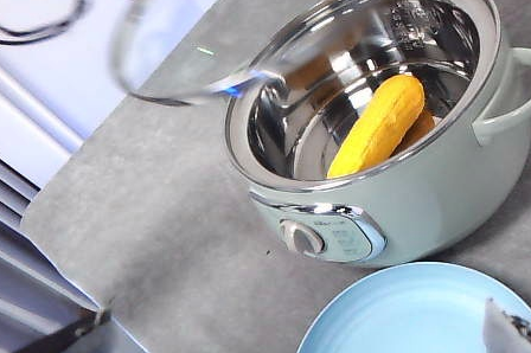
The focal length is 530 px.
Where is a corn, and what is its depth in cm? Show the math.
Pixel: (396, 103)
Opposite edges: (359, 119), (397, 144)
Apparent size = √((397 - 359)² + (144 - 119)²) = 45 px
Real size ≈ 4.0 cm
Distance from the camera = focal length × real size / apparent size = 530 × 4.0 / 45 = 47.1 cm
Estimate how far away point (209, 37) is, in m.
0.894
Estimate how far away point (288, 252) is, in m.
0.547
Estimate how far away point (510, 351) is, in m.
0.101
